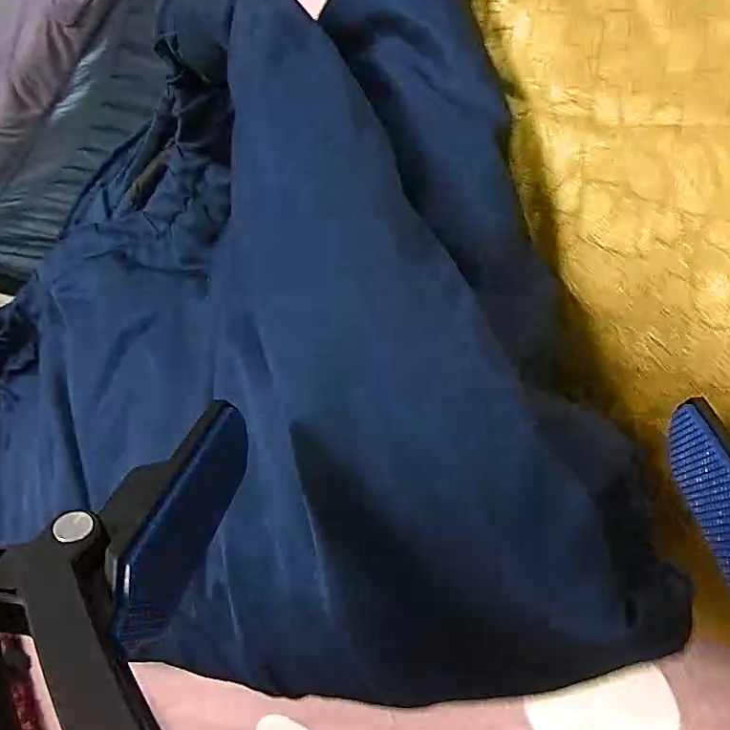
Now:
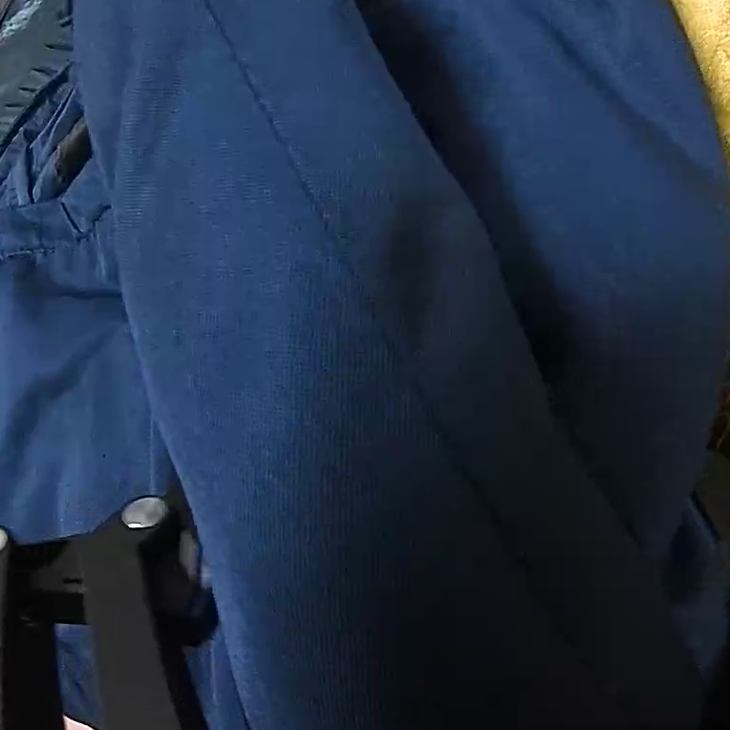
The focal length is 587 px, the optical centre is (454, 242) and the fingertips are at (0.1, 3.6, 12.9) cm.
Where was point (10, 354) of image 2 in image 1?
[110, 321]
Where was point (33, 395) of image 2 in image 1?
[123, 348]
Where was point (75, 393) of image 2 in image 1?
[153, 346]
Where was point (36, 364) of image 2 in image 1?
[128, 328]
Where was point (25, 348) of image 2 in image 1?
[120, 316]
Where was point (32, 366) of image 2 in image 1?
[121, 329]
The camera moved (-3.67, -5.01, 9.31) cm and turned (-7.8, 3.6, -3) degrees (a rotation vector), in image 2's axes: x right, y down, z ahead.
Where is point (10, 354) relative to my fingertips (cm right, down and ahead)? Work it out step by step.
Match in image 1: (110, 321)
Lens distortion: too large to triangulate
Depth ≈ 17.6 cm
Right of the camera ≈ -17.2 cm
Down from the camera ≈ 4.3 cm
Offset = (right, down, depth) - fingertips = (-17.2, 4.3, 17.6) - (0.1, 3.6, 12.9) = (-17.3, 0.7, 4.7) cm
Between the fingers? no
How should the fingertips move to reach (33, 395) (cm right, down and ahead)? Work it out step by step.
Match in image 1: (123, 348)
Lens distortion: too large to triangulate
Depth ≈ 16.9 cm
Right of the camera ≈ -15.4 cm
Down from the camera ≈ 5.6 cm
Offset = (right, down, depth) - fingertips = (-15.4, 5.6, 16.9) - (0.1, 3.6, 12.9) = (-15.5, 2.0, 4.0) cm
Between the fingers? no
